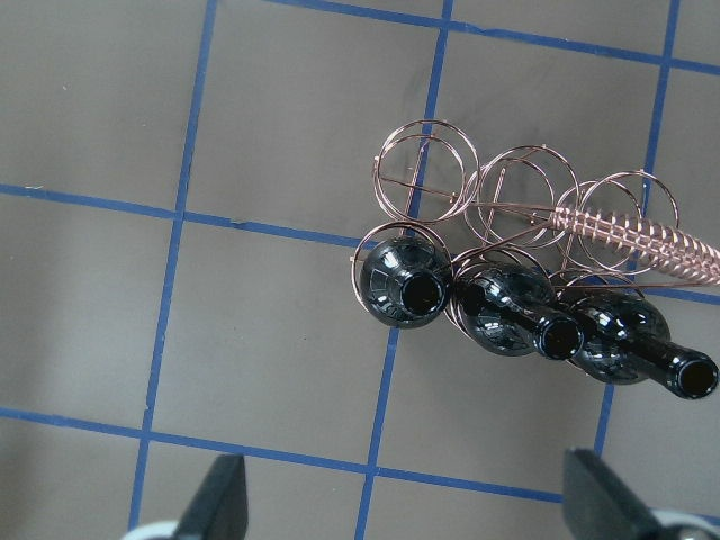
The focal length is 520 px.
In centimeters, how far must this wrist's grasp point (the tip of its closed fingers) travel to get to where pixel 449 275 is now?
24.1

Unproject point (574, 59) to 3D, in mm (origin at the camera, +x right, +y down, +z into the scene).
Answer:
(216, -216, 541)

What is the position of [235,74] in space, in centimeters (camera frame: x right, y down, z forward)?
(-13.6, -19.9, 54.0)

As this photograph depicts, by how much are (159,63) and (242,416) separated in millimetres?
381

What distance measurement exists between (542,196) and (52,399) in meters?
0.564

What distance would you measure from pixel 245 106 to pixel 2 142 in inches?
10.19

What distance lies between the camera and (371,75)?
54.1cm

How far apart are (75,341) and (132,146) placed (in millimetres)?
215

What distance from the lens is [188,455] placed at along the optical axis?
1.826 ft

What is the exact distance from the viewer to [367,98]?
0.542 meters

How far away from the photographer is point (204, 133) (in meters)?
0.542

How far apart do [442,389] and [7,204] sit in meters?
0.500

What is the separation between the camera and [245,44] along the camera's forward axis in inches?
21.21

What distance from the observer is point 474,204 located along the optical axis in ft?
1.776

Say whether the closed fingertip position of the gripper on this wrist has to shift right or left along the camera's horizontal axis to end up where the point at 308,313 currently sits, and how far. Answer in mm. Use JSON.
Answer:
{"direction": "left", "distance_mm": 72}

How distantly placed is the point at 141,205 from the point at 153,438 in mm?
249

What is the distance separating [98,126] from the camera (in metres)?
0.542

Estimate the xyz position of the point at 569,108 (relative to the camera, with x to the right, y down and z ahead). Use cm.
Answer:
(21.2, -16.5, 54.3)

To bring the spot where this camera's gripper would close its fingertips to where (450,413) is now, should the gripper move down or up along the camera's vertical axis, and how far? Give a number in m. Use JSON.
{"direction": "down", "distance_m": 0.097}

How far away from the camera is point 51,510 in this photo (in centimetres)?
55.9

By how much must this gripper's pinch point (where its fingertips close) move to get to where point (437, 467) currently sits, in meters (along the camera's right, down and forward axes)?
(0.065, 0.156, 0.399)

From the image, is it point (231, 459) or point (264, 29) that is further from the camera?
point (264, 29)

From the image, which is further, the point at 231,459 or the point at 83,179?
the point at 83,179

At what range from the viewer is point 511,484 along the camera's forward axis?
0.559 meters

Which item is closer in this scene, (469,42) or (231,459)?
(231,459)
